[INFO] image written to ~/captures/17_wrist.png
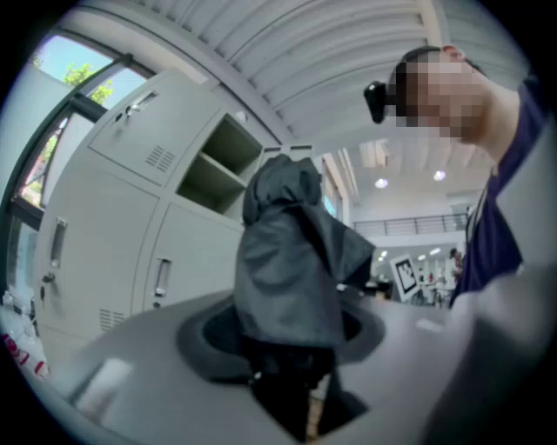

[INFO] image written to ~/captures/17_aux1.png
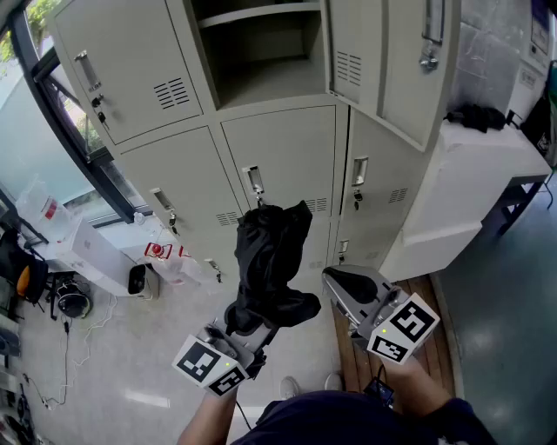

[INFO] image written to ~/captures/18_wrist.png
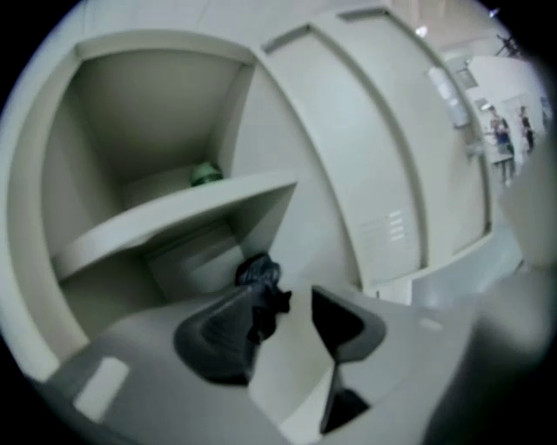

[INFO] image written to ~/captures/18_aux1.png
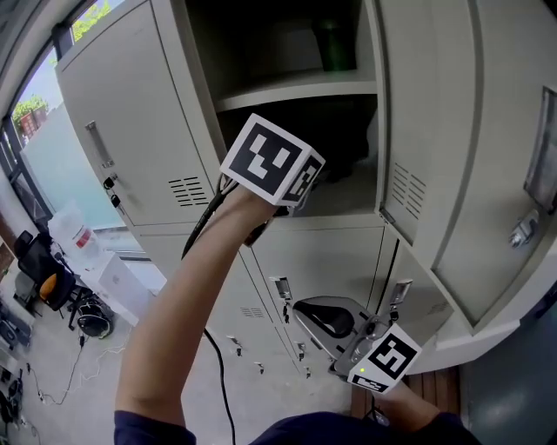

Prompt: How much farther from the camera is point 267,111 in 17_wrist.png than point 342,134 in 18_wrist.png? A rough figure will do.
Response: 1082 millimeters.

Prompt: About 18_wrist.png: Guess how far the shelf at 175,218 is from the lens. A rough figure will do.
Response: 80 millimeters.

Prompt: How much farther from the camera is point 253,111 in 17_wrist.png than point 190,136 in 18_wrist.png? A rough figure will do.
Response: 926 millimeters.

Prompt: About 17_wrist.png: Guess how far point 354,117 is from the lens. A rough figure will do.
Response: 1115 millimeters.

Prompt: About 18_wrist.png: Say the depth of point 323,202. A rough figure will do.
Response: 181 millimeters.

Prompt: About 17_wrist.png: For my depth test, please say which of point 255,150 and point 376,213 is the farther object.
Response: Point 376,213.

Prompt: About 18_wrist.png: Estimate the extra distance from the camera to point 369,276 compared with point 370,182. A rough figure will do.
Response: 27 millimeters.

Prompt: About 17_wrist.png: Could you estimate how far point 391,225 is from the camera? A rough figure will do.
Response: 4690 millimeters.

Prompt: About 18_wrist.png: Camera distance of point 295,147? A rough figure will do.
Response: 174 millimeters.

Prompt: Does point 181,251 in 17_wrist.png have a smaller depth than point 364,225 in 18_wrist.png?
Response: No.

